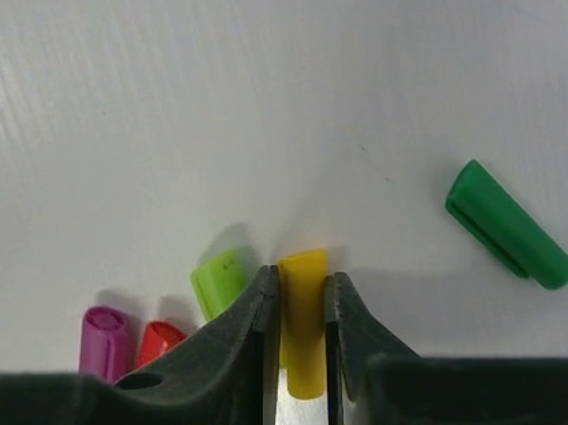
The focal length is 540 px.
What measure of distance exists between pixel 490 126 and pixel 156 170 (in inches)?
3.60

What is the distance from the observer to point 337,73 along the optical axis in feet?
0.467

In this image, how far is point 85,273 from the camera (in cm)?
15.6

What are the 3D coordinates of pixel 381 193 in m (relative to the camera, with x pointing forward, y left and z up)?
(0.147, -0.027, 0.005)

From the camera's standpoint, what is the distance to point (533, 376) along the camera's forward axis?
0.033 m

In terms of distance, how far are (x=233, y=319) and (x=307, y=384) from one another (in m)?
0.055

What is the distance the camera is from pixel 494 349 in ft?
0.497

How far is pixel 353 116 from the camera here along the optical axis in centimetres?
14.4

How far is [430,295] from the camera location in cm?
15.0

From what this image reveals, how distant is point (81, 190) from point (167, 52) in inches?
1.75

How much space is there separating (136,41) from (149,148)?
28 mm

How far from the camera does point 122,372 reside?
15.2cm

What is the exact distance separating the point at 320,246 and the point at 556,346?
75 millimetres

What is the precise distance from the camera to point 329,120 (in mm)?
145

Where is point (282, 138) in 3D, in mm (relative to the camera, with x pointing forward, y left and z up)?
(146, 0, 20)

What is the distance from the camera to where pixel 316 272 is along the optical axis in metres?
0.147

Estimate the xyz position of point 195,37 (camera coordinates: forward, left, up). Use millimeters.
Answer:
(144, 23, 46)
